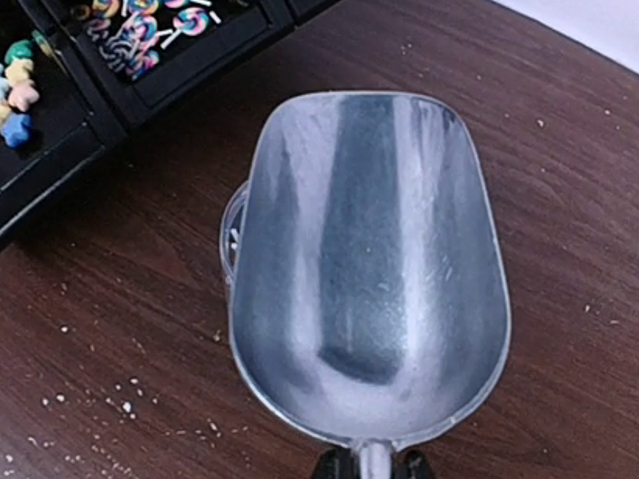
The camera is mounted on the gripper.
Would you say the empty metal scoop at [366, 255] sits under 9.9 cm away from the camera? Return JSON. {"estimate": false}
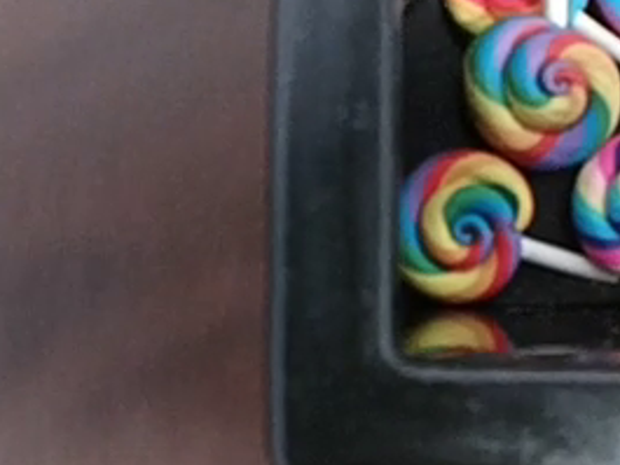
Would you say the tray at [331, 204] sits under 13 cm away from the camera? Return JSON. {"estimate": true}
